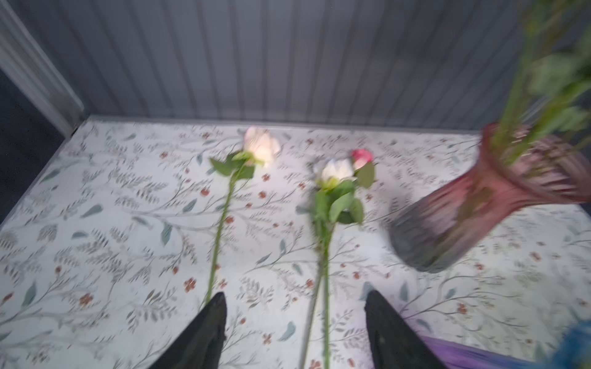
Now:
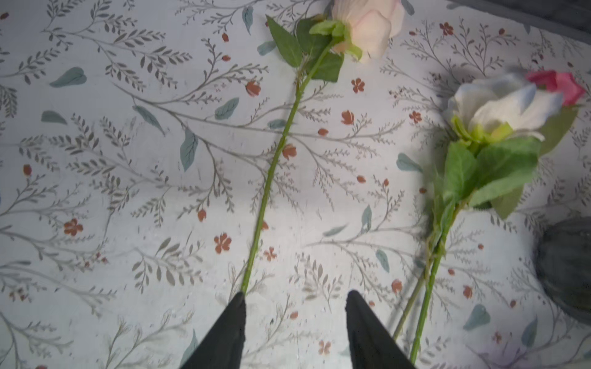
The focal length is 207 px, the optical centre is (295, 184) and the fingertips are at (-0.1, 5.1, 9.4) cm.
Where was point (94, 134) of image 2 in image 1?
[105, 238]
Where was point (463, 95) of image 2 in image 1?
[316, 169]
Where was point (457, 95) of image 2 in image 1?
[315, 170]
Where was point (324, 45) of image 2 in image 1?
[242, 163]
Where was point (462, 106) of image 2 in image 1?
[318, 174]
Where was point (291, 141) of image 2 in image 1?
[230, 214]
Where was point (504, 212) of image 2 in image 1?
[360, 221]
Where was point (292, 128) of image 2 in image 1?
[229, 207]
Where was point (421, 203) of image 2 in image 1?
[314, 229]
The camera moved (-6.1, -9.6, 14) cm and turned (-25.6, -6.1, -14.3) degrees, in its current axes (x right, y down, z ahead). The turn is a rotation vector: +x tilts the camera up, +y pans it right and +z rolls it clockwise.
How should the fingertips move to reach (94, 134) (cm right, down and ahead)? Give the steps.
Same point in image 1: (105, 238)
Lens distortion: small
Corrected for the turn = (105, 238) rotated by (25.6, 6.1, 14.3) degrees = (141, 100)
Disparity in x = 141 - 94 = 47 px
Pixels from centre = 141 - 295 = -154 px
Depth = (focal length · move right - pixels from centre · move ahead) / disparity = (207 · (-6.1) - (-154) · 14) / 47 = (-1262.7 - (-2156)) / 47 = 893.3 / 47 = 19.0 cm
Right of the camera ≈ -18.5 cm
Down from the camera ≈ -4.3 cm
Offset = (right, down, depth) - fingertips = (-18.5, -4.3, 19.0) - (-0.1, 5.1, 9.4) = (-18.4, -9.4, 9.6) cm
Would the fingertips close on that exact spot? no
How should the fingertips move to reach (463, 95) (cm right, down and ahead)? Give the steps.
Same point in image 1: (316, 169)
Lens distortion: small
Corrected for the turn = (316, 169) rotated by (25.6, 6.1, 14.3) degrees = (360, 76)
Disparity in x = 360 - 463 = -103 px
Pixels from centre = 360 - 295 = 65 px
Depth = (focal length · move right - pixels from centre · move ahead) / disparity = (207 · (-6.1) - 65 · 14) / (-103) = (-1262.7 - 910) / (-103) = -2172.7 / (-103) = 21.1 cm
Right of the camera ≈ 17.0 cm
Down from the camera ≈ -8.6 cm
Offset = (right, down, depth) - fingertips = (17.0, -8.6, 21.1) - (-0.1, 5.1, 9.4) = (17.1, -13.7, 11.7) cm
Would the fingertips close on that exact spot? no
